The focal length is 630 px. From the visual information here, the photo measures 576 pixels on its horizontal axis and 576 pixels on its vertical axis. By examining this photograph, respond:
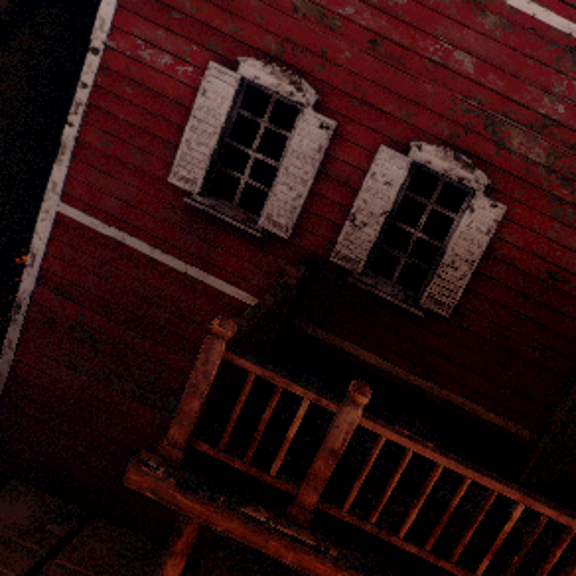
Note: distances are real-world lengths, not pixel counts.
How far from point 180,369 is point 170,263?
1322mm

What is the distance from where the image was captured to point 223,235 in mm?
7421

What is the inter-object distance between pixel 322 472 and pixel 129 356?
14.5 feet

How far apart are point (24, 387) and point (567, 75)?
292 inches

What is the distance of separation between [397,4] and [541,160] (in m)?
2.13

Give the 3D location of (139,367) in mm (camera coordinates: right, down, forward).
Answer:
(-1767, 1009, 8084)

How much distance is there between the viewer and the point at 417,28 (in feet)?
20.9

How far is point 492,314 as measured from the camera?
22.3 ft

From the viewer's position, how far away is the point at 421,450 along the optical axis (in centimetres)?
403

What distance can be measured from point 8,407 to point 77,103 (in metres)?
4.02

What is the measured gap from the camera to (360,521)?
427cm

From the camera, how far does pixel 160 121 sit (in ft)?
24.0

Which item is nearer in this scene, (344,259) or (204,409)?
(204,409)

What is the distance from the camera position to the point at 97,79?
739 centimetres

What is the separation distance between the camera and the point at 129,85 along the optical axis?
732 cm

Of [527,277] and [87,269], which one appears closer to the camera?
[527,277]

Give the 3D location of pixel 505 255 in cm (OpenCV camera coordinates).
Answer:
(239, -35, 661)

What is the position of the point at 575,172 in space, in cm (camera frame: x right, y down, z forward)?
(299, -119, 624)

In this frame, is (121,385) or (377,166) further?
(121,385)

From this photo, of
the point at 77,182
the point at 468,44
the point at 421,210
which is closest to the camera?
the point at 468,44

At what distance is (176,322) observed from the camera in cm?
782

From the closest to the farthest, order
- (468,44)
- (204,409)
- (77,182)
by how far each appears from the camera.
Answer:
(204,409), (468,44), (77,182)

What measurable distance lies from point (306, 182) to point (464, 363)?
8.85 ft
